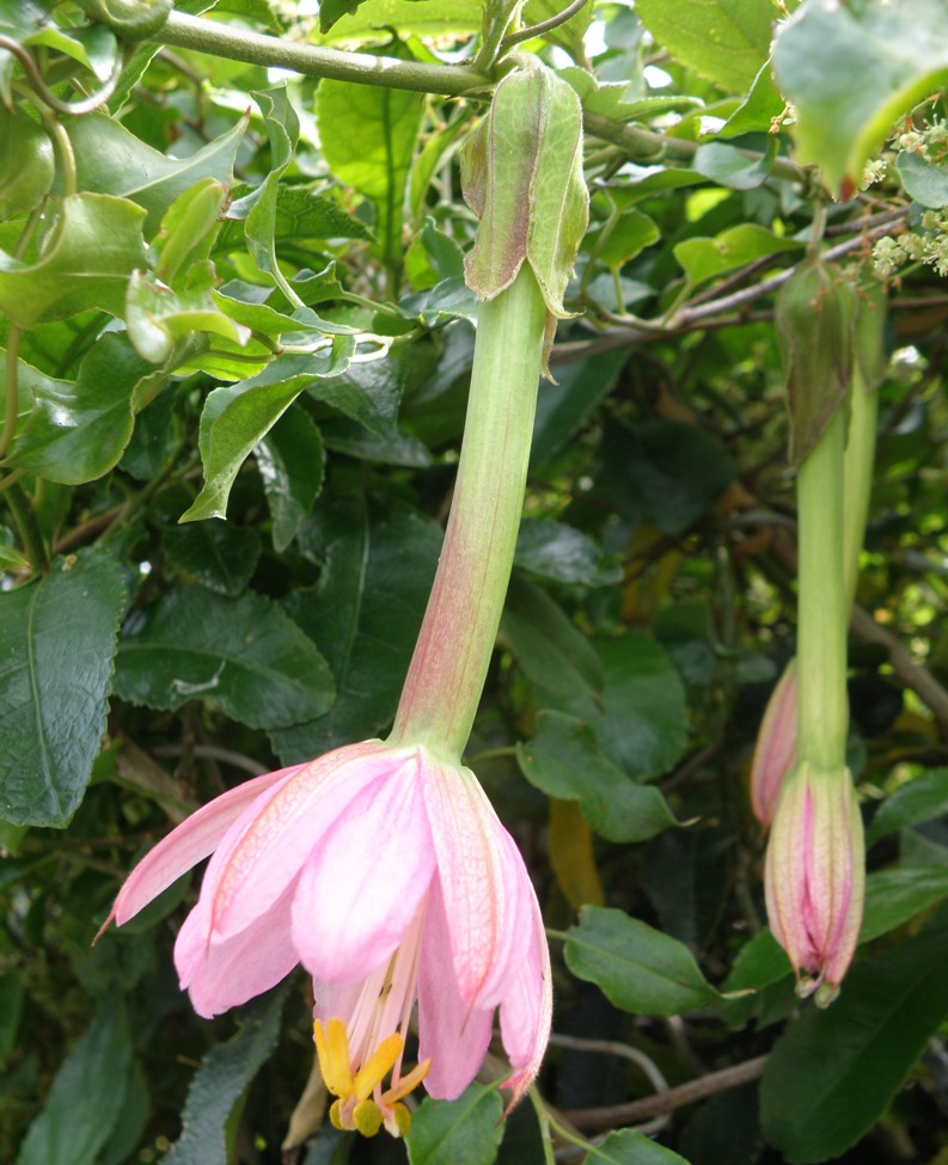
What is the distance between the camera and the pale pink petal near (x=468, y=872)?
0.254 metres, roughly.
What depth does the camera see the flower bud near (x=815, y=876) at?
The flower bud near (x=815, y=876) sits about 0.316 metres away.
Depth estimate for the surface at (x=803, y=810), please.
Around 0.330 metres.
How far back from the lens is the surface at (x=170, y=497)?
It's roughly 0.381 metres from the lens.
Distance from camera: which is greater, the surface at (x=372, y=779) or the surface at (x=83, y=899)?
I'd go with the surface at (x=83, y=899).
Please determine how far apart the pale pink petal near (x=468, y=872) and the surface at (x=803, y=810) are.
approx 0.100 metres
